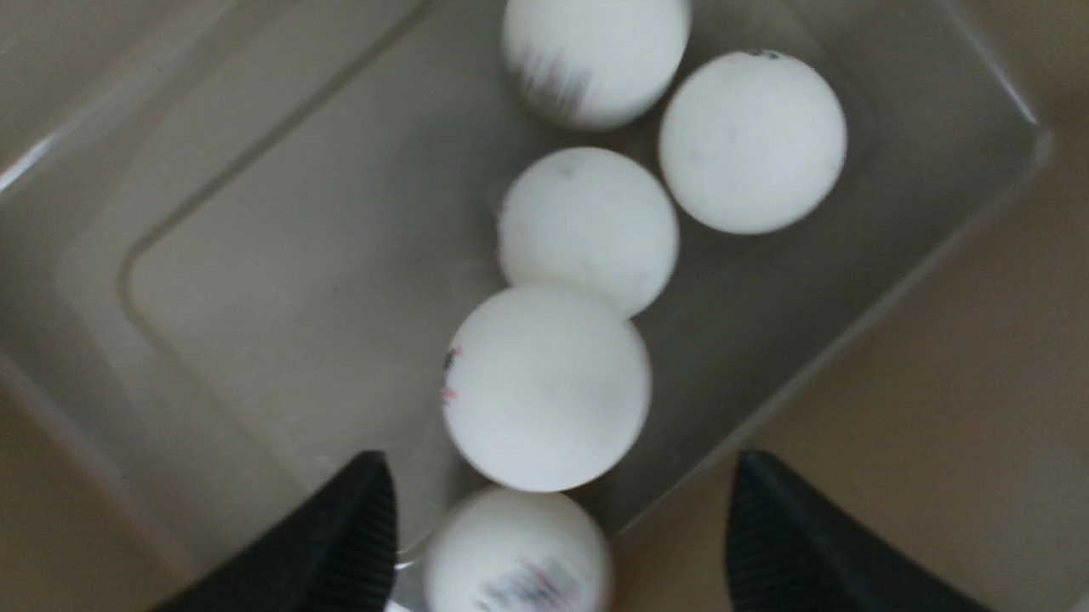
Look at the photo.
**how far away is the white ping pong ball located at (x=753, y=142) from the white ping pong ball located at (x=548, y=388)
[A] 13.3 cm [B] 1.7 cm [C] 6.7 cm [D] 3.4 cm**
C

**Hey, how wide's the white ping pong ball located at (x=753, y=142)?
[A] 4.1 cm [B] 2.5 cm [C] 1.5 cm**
A

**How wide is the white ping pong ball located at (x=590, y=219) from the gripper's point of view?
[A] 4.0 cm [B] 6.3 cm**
A

